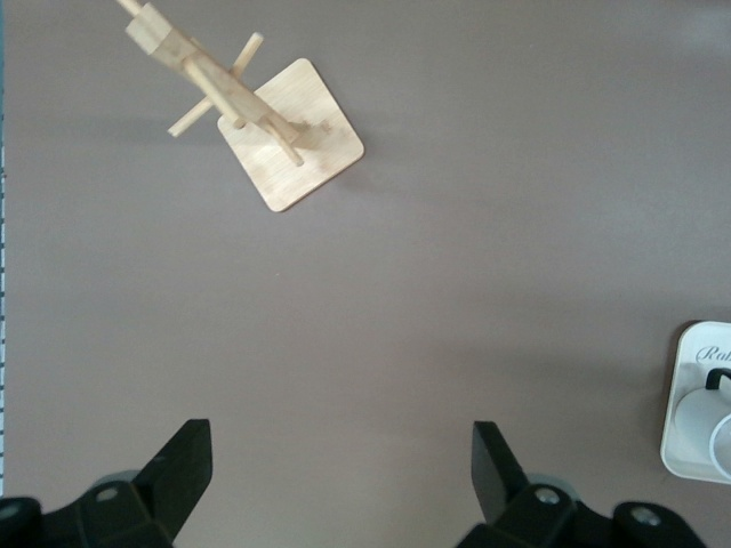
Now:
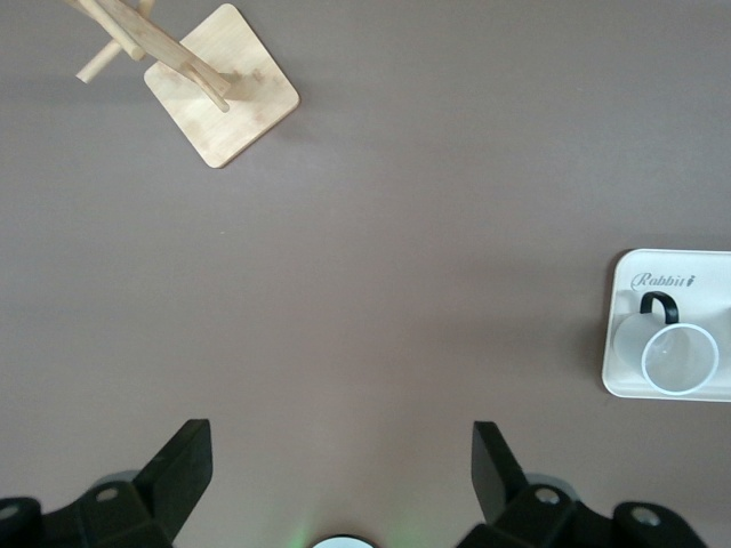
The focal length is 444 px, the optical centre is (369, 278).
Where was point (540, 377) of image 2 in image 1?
[593, 446]
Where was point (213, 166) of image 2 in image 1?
[274, 209]
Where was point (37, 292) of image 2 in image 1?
[95, 319]
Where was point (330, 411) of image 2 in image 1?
[370, 462]
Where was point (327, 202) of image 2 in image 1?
[383, 252]
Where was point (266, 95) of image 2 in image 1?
[332, 145]
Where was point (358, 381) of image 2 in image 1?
[401, 434]
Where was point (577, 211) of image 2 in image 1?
[640, 277]
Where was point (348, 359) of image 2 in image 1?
[393, 410]
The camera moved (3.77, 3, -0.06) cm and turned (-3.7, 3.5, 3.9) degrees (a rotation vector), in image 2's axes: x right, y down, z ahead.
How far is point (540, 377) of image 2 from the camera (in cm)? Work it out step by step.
In image 1: (593, 446)
Lens distortion: small
Corrected for the turn = (593, 446) rotated by (3.7, -3.5, -3.9) degrees = (565, 396)
Shift in x = 565 - 540 = 25 px
Pixels from centre = 565 - 369 = 196 px
Depth = (focal length * move right - pixels from centre * move ahead) / shift = (444 * 3.77 - 196 * (-0.06)) / 25 = (1673.88 - (-11.76)) / 25 = 1685.64 / 25 = 67.4 cm
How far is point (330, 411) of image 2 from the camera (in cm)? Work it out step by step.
In image 1: (370, 462)
Lens distortion: small
Corrected for the turn = (370, 462) rotated by (3.7, -3.5, -3.9) degrees = (354, 430)
Shift in x = 354 - 330 = 24 px
Pixels from centre = 354 - 369 = -15 px
Depth = (focal length * move right - pixels from centre * move ahead) / shift = (444 * 3.77 - (-15) * (-0.06)) / 24 = (1673.88 - 0.9) / 24 = 1672.98 / 24 = 69.7 cm
